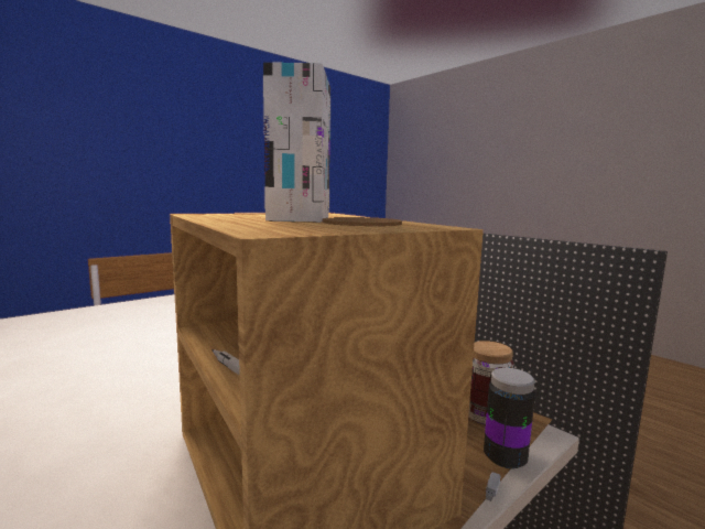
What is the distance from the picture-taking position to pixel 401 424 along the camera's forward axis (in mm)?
400

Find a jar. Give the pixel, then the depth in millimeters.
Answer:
(509, 418), 541 millimeters

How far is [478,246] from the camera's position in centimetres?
41.9

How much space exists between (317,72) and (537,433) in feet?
2.02

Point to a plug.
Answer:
(492,486)

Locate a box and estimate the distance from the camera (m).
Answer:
(296, 141), 0.455 m

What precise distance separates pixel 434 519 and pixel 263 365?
0.30 m

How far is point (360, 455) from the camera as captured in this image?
37.8 centimetres

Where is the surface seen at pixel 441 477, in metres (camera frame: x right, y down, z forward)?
(0.098, 0.236, 0.446)

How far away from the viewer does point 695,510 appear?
1.56m

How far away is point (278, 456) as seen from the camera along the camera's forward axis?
33.0cm

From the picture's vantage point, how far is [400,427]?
40.0 centimetres

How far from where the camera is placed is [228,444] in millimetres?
574

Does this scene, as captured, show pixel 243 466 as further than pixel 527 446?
No

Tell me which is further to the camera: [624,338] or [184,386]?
[624,338]

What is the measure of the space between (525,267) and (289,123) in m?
0.77

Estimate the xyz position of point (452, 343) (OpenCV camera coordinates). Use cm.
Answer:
(10.4, 8.2, 42.1)

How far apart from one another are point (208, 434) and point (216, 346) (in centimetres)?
17.5

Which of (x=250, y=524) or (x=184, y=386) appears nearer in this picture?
(x=250, y=524)

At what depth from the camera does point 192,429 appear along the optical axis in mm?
609
